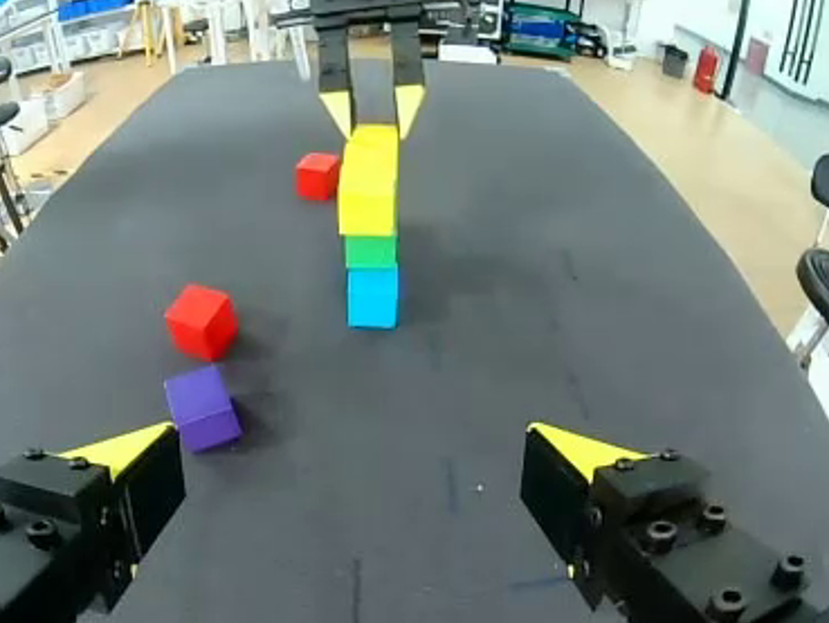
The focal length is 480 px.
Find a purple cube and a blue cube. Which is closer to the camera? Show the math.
Purple cube: pixel (198, 394), depth ≈ 21.7 cm
Blue cube: pixel (371, 302), depth ≈ 28.9 cm
Comparison: 21.7 < 28.9
Answer: purple cube
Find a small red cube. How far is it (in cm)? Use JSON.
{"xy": [317, 174], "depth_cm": 39.5}
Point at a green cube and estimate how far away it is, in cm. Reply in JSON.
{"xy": [367, 253], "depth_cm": 27.9}
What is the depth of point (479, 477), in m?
0.216
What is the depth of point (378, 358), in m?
0.276
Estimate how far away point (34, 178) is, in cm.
204.5
